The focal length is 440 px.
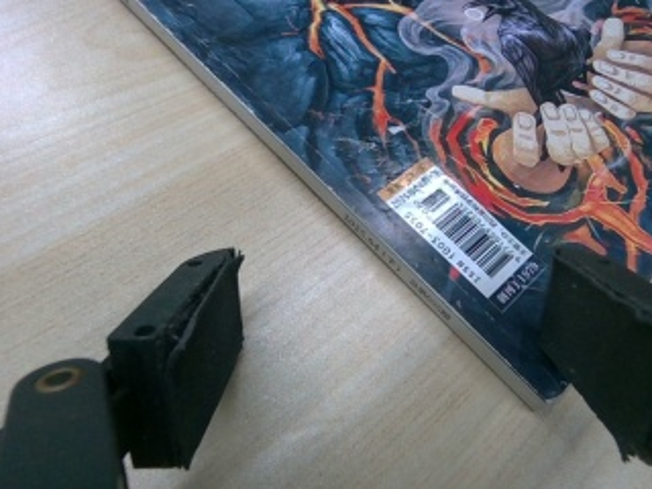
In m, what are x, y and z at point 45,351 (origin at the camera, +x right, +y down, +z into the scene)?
(-0.062, 0.024, 0.103)

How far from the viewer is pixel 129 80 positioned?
5.71 inches

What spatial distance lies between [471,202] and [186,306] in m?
0.079

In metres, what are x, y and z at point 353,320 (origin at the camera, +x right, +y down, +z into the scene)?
(0.007, 0.019, 0.109)

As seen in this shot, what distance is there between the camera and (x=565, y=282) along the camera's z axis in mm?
79

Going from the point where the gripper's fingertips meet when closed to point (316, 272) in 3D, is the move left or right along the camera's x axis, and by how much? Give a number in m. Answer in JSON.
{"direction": "left", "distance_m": 0.020}

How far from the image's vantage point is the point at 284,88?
0.135 meters

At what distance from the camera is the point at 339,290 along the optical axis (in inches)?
4.43

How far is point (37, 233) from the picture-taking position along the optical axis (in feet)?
0.384

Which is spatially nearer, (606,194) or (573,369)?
(573,369)

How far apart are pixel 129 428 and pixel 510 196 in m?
0.104

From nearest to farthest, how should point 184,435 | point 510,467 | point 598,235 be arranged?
point 184,435 < point 510,467 < point 598,235

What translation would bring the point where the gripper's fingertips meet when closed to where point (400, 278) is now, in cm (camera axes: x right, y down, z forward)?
(0.2, 0.1, 0.0)

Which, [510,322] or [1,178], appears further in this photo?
[1,178]

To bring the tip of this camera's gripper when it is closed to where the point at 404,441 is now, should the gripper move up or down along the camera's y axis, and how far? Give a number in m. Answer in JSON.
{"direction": "down", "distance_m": 0.036}

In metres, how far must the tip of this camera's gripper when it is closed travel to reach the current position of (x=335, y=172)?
0.032

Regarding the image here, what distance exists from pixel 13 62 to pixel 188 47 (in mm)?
56

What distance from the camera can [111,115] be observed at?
0.138 m

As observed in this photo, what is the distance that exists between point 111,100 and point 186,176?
0.039m

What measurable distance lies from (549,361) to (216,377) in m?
0.072

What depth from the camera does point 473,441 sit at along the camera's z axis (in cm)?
9.6

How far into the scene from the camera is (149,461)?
0.219 feet

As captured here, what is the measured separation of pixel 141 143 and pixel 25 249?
41mm

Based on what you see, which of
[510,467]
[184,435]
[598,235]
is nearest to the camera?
[184,435]

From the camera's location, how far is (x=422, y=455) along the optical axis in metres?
0.094

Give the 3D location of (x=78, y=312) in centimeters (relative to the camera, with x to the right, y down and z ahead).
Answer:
(-5.8, 1.6, 10.7)

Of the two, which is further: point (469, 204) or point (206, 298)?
point (469, 204)
